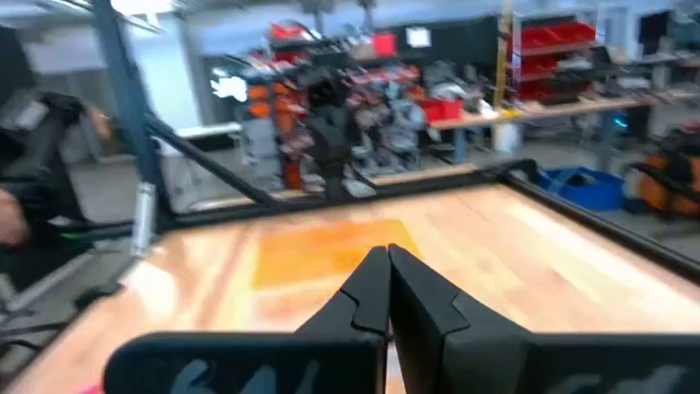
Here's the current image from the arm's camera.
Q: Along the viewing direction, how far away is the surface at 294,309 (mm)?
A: 422 mm.
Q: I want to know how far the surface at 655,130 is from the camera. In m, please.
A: 3.354 m.
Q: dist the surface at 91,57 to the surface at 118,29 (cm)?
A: 446.8 cm.
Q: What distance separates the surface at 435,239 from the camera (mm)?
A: 560 mm.
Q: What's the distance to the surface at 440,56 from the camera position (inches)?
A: 163.2 in.
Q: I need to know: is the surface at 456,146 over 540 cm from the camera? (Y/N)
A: N.
